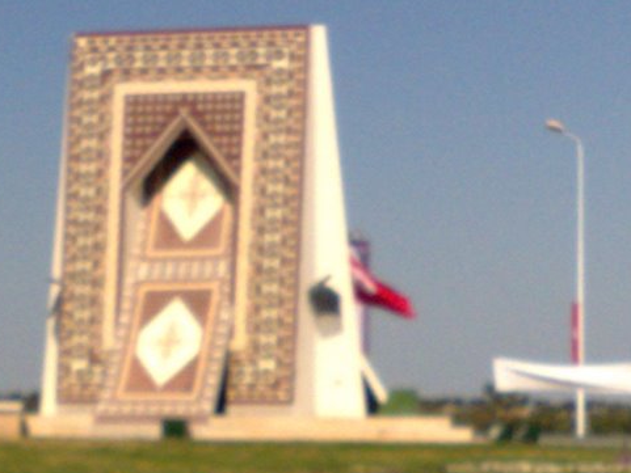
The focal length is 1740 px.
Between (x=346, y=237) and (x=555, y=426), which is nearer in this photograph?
(x=346, y=237)

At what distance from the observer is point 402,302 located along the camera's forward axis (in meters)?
44.8

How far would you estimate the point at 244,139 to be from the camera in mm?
38417

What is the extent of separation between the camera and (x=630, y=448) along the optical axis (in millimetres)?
28713

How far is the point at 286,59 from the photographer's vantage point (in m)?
38.6

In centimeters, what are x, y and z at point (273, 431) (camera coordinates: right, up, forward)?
(-89, -413, 3678)

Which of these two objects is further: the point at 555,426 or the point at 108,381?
the point at 555,426

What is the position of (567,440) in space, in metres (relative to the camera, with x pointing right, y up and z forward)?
(5.42, -4.42, 37.96)

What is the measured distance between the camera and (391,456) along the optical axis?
2728cm

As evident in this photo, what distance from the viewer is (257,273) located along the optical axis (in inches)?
1508

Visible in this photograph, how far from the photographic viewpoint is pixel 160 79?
39216 millimetres

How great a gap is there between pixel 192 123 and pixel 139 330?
15.5ft

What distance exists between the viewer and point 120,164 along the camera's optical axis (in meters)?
39.0

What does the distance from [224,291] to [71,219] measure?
4.03 meters

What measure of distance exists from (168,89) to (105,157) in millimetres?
2097

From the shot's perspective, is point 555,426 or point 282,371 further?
point 555,426

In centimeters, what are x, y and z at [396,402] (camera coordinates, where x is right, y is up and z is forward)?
(181, -371, 3897)

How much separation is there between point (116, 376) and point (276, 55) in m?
7.93

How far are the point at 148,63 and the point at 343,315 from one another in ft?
23.6

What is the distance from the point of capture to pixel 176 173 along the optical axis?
3964 cm

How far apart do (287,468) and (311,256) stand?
51.2 ft
